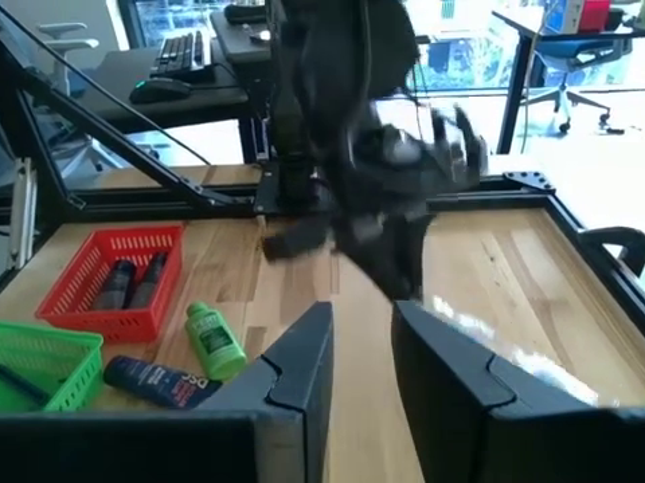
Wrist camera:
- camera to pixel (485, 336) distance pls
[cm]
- Its depth is about 44 cm.
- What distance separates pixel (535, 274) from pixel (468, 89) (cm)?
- Roughly 321 cm.
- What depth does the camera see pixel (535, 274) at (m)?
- The camera is 0.52 m from pixel (535, 274).
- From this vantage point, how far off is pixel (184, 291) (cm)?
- Close to 52 cm.
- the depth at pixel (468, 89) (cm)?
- It's roughly 335 cm from the lens.
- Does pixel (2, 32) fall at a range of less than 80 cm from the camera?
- Yep.
